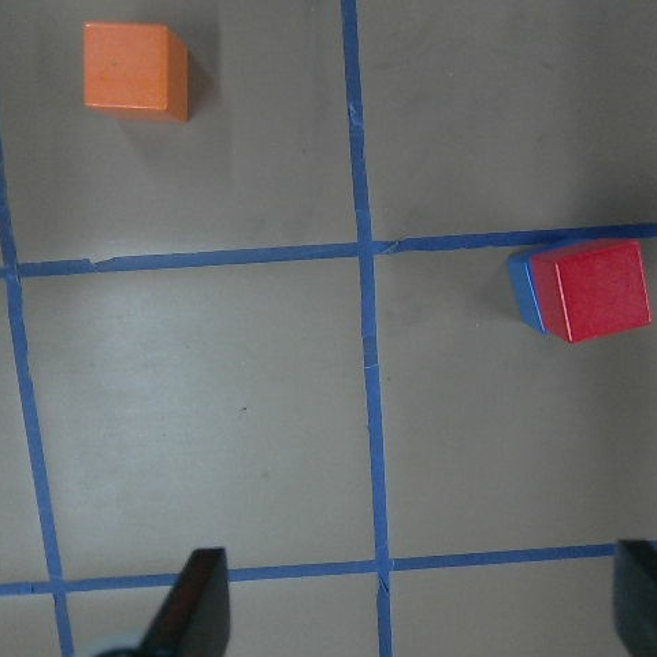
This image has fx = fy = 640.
- lateral offset of the orange block from the gripper fingers?
- Left by 0.151 m.
- How far past the fingertips, in the pointing direction, is the orange block?
- 0.228 m.
